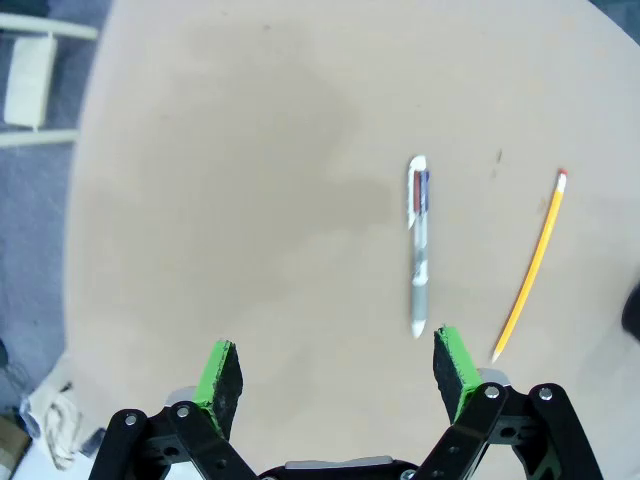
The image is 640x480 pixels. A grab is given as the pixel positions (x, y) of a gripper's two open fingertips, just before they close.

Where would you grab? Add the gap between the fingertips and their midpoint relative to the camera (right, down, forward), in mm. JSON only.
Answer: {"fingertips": [[380, 279], [452, 293]], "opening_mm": 63, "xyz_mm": [78, 33, 277]}

